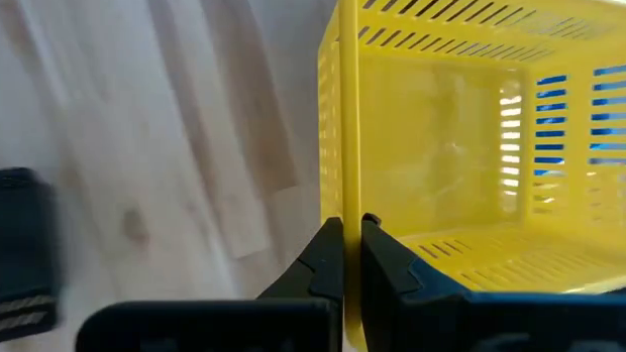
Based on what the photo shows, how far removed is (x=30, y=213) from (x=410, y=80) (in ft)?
1.00

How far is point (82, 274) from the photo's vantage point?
271 mm

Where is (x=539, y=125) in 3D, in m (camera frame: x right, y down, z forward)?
(0.174, -0.039, 0.247)

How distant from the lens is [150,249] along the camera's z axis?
0.927 feet

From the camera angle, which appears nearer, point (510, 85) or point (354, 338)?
point (354, 338)

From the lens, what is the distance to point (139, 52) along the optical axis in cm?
27.4

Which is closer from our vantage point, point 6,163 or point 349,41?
point 349,41

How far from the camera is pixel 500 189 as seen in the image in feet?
0.84

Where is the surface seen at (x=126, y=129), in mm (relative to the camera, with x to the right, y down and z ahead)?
(-156, -39, 273)

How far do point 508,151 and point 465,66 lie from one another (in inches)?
3.00

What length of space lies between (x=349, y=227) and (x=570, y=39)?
0.713ft

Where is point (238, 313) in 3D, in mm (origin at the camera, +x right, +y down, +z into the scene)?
(-8, 14, 34)

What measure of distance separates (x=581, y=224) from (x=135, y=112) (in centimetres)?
35.5

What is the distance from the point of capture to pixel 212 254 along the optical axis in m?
0.30

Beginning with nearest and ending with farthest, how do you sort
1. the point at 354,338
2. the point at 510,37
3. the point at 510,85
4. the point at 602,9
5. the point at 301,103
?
the point at 354,338 → the point at 602,9 → the point at 510,37 → the point at 510,85 → the point at 301,103

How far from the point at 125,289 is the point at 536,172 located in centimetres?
35.2

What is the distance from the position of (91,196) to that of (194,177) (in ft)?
0.27

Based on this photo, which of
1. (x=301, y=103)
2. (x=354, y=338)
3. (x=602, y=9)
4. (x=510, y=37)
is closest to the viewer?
(x=354, y=338)

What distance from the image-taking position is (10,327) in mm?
226

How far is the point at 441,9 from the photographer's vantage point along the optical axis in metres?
0.17

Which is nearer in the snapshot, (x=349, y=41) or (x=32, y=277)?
(x=349, y=41)

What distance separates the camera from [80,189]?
0.27 m

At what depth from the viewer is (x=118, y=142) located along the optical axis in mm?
272
